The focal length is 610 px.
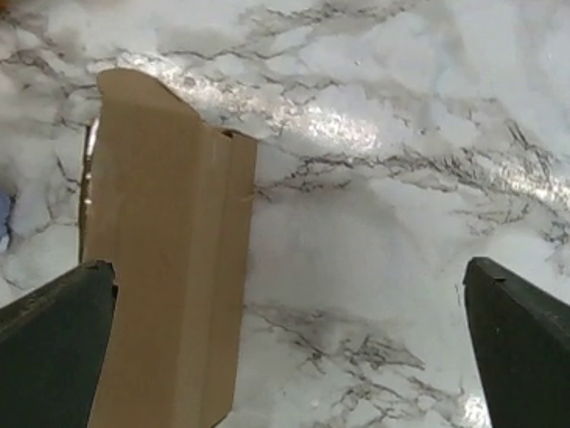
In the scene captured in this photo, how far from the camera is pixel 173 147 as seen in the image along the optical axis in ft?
0.85

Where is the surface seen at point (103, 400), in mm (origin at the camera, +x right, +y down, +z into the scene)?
(-71, 73, 244)

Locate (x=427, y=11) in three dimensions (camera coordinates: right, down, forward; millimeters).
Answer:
(87, -123, 364)

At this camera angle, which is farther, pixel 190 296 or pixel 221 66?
pixel 221 66

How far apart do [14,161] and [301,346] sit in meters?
0.25

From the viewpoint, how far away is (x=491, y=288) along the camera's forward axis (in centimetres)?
12.8

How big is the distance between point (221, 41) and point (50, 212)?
0.17m

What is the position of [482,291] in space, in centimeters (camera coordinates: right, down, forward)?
(4.4, 1.7, 13.6)

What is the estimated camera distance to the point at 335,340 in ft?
1.27

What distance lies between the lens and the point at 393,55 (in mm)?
371

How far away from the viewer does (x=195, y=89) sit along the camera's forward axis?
1.347ft

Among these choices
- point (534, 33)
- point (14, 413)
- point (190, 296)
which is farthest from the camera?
point (534, 33)

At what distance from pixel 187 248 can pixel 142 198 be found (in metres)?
0.04

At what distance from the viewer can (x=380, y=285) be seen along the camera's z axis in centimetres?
37.7

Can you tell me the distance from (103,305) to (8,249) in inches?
13.94

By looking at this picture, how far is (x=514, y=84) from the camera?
35.0 centimetres

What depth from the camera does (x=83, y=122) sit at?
43.7 centimetres

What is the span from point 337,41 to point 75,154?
20.2 centimetres

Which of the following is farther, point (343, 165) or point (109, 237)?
point (343, 165)

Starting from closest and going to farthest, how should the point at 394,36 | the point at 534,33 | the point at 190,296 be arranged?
the point at 190,296
the point at 534,33
the point at 394,36

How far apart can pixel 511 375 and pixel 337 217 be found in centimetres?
27.0

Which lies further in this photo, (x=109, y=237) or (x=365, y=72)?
(x=365, y=72)

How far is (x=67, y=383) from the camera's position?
12.3 centimetres
